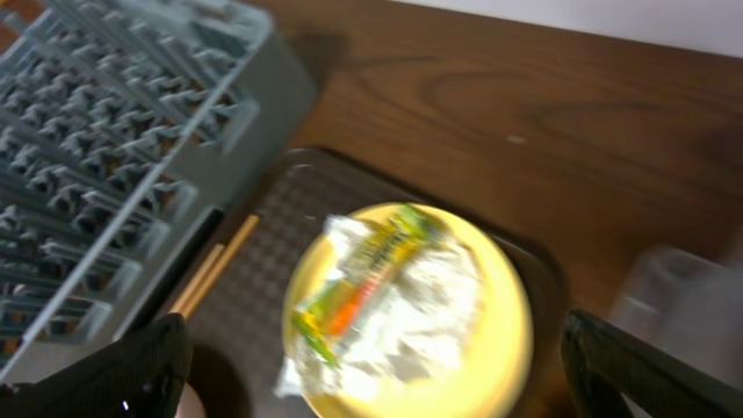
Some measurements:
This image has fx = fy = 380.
how far left-right is the plate near [510, 347] relative to the hand
Answer in a sentence. The lateral move that lines the hand up with the plate near [510, 347] is 3.9 inches to the right.
To aim straight at the plate near [510, 347], how far up or down in the gripper's own frame should the gripper travel? Answer in a sentence. For the arm to point straight at the plate near [510, 347], its up/down shift in the gripper's own frame is 5.1 inches down.
How far away along the pointing direction is the plate near [510, 347] from the gripper fingertips? Answer in a sentence. Only counting the approach direction, the plate near [510, 347] is forward of the fingertip plane by 5.1 inches.
Say whether the wrapper near [366, 273] is less than 3.8 inches from the pincer tips. (Y/N) N
